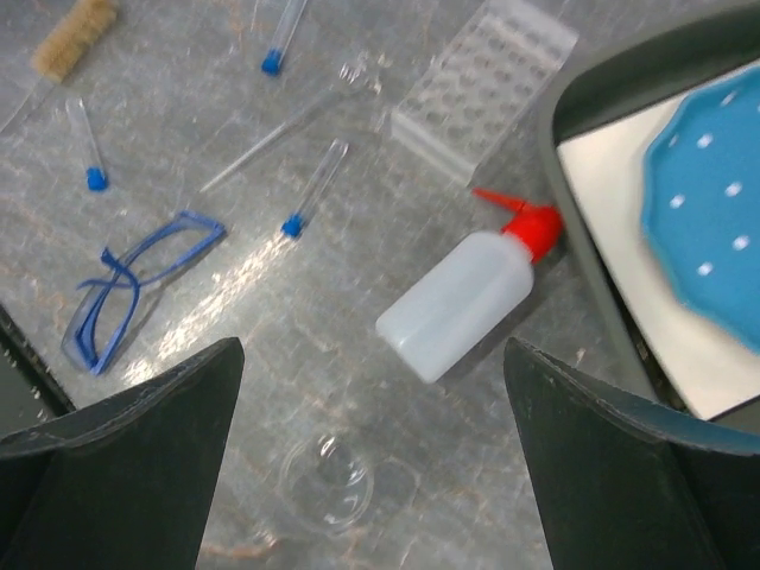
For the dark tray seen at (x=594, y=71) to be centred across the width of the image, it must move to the left.
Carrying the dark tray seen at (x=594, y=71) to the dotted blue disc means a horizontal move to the right in the frame.
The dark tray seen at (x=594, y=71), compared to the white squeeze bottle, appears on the right side in the image.
